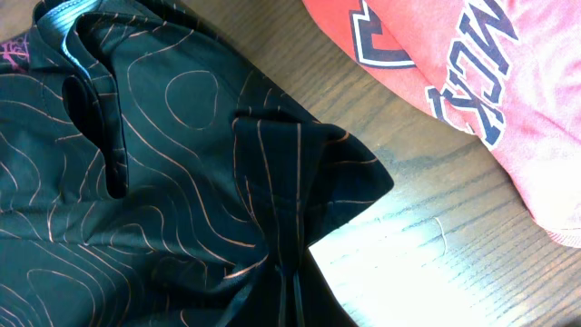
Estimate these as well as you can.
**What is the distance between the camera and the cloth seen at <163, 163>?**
21 cm.

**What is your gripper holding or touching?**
Dark cloth with wavy lines

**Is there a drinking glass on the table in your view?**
No, there is no drinking glass in view.

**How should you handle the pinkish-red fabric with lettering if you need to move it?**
Pinch a loose edge or fold and lift it gently so it doesn't snag or bunch up.

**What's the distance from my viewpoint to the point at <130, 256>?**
22 cm.

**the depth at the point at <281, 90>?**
20 cm.

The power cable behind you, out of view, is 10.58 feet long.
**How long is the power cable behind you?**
10.58 feet

